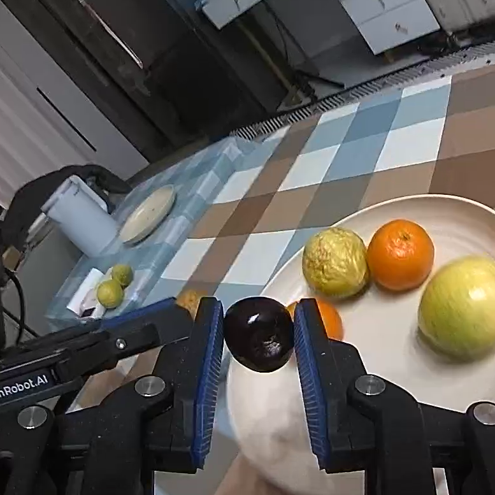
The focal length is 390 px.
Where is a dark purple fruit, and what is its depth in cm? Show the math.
Pixel: (259, 335)
Opposite edges: (257, 297), (260, 372)
Size in the image = √((260 − 257)² + (372 − 297)²) = 75 px
Real size ≈ 2.5 cm
Distance from the camera = focal length × real size ÷ size in the image = 390 × 2.5 ÷ 75 = 13.0 cm
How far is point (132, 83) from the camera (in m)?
2.48
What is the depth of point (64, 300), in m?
1.06
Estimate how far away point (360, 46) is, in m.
2.01
